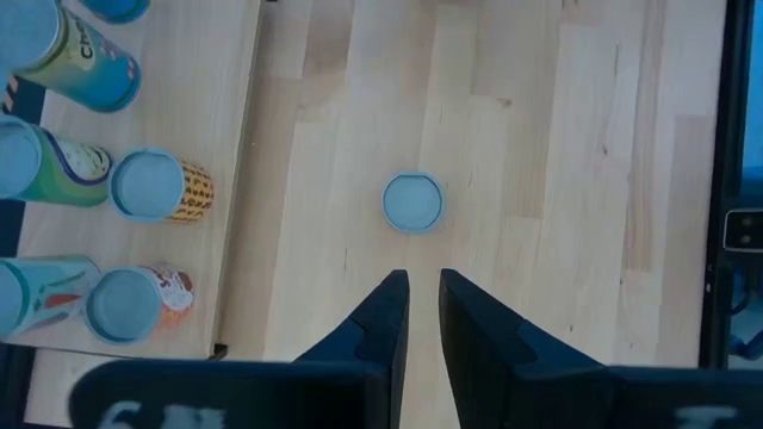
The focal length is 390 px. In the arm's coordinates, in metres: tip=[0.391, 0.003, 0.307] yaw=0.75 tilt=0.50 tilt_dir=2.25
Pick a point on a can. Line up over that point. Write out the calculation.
Can: pixel (54, 168)
Where the gripper would land: (385, 279)
Gap right in the picture ≈ -0.269 m
Gap up in the picture ≈ 0.090 m
Picture right, in the arm's axes = (cos(yaw), sin(yaw)) = (cos(0.75), sin(0.75)) = (0.732, 0.682)
Picture up, in the arm's axes = (-sin(yaw), cos(yaw)) = (-0.682, 0.732)
Move = gap right * picture right + gap up * picture up = -0.269 * (0.732, 0.682) + 0.090 * (-0.682, 0.732) = (-0.258, -0.118) m
Goal = tip + move = (0.391, 0.003) + (-0.258, -0.118) = (0.133, -0.115) m
Length of the move = sqrt((-0.258)^2 + (-0.118)^2) = 0.284 m
Lined up to begin with (within 0.02 m)? 0.284 >= 0.02, so no
